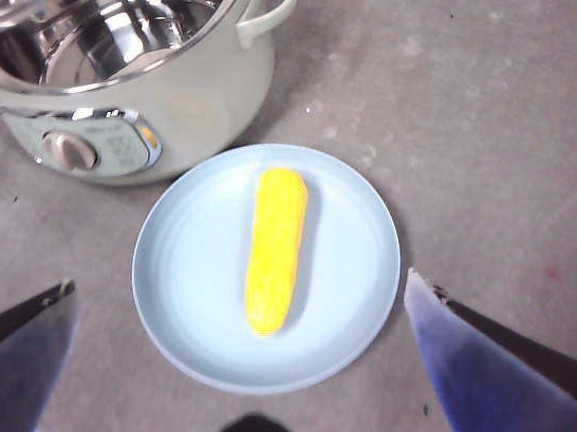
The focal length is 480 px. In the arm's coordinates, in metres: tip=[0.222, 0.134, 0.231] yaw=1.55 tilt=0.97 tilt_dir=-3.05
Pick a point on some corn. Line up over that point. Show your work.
Corn: pixel (276, 249)
Going straight down, the gripper lands at: (293, 427)
Gap right in the picture: about -0.004 m
Gap up in the picture: about 0.108 m
Picture right, in the arm's axes = (cos(yaw), sin(yaw)) = (cos(1.55), sin(1.55)) = (0.021, 1.000)
Picture up, in the arm's axes = (-sin(yaw), cos(yaw)) = (-1.000, 0.021)
Move = gap right * picture right + gap up * picture up = -0.004 * (0.021, 1.000) + 0.108 * (-1.000, 0.021) = (-0.108, -0.002) m
Goal = tip + move = (0.222, 0.134) + (-0.108, -0.002) = (0.114, 0.132) m
Distance to move = sqrt((-0.108)^2 + (-0.002)^2) = 0.108 m
Lined up to begin with (within 0.02 m)? 0.108 >= 0.02, so no
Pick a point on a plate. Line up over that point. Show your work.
Plate: pixel (186, 266)
Going straight down, the gripper lands at: (293, 427)
Gap right in the picture: about -0.079 m
Gap up in the picture: about 0.116 m
Picture right, in the arm's axes = (cos(yaw), sin(yaw)) = (cos(1.55), sin(1.55)) = (0.021, 1.000)
Picture up, in the arm's axes = (-sin(yaw), cos(yaw)) = (-1.000, 0.021)
Move = gap right * picture right + gap up * picture up = -0.079 * (0.021, 1.000) + 0.116 * (-1.000, 0.021) = (-0.118, -0.077) m
Goal = tip + move = (0.222, 0.134) + (-0.118, -0.077) = (0.104, 0.057) m
Distance to move = sqrt((-0.118)^2 + (-0.077)^2) = 0.141 m
Lined up to begin with (within 0.02 m)? 0.141 >= 0.02, so no
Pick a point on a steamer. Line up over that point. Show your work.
Steamer: pixel (197, 97)
Going straight down, the gripper lands at: (293, 427)
Gap right in the picture: about -0.056 m
Gap up in the picture: about 0.209 m
Picture right, in the arm's axes = (cos(yaw), sin(yaw)) = (cos(1.55), sin(1.55)) = (0.021, 1.000)
Picture up, in the arm's axes = (-sin(yaw), cos(yaw)) = (-1.000, 0.021)
Move = gap right * picture right + gap up * picture up = -0.056 * (0.021, 1.000) + 0.209 * (-1.000, 0.021) = (-0.210, -0.052) m
Goal = tip + move = (0.222, 0.134) + (-0.210, -0.052) = (0.012, 0.082) m
Distance to move = sqrt((-0.210)^2 + (-0.052)^2) = 0.216 m
Lined up to begin with (within 0.02 m)? 0.216 >= 0.02, so no
